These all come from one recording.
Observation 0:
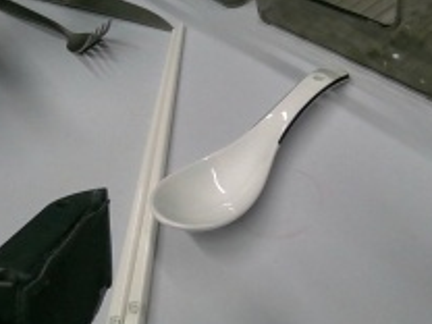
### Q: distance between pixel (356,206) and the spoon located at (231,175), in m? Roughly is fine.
0.06

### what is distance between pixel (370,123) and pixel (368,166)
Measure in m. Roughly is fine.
0.03

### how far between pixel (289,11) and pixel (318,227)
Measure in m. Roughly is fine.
0.15

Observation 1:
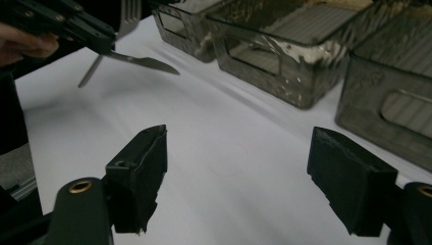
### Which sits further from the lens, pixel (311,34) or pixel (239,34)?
pixel (311,34)

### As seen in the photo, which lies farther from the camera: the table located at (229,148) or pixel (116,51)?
pixel (116,51)

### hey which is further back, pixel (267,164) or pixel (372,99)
pixel (267,164)

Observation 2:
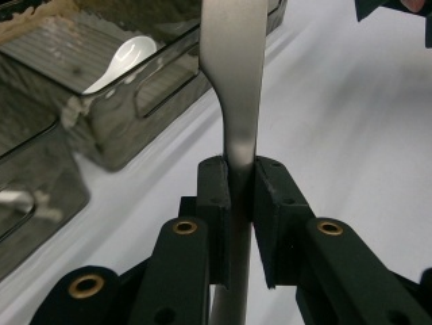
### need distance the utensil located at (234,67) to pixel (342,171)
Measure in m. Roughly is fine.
0.19

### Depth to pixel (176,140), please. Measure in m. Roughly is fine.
0.25

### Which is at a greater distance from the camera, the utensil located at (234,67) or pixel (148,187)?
pixel (148,187)

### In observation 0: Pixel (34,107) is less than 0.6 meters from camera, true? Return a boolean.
True

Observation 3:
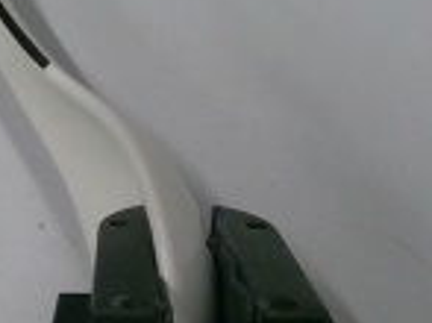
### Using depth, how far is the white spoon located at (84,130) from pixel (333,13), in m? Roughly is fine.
0.07

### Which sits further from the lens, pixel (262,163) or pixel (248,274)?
pixel (262,163)

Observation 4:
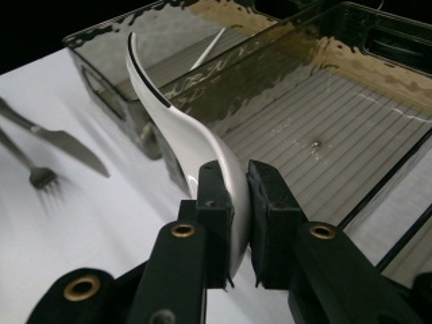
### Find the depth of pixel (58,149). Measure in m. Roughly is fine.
0.31

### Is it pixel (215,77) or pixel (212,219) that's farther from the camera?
pixel (215,77)

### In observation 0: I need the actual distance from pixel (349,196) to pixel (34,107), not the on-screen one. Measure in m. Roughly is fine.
0.22

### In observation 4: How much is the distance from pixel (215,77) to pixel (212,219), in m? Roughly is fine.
0.19

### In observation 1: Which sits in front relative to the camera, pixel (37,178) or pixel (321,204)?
pixel (321,204)

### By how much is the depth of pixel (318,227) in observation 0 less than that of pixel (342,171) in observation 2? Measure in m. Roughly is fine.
0.05

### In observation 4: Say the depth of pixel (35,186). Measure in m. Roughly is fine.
0.28

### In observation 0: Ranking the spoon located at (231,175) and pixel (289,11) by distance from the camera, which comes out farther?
pixel (289,11)

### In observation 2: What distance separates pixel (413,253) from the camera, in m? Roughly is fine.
0.20

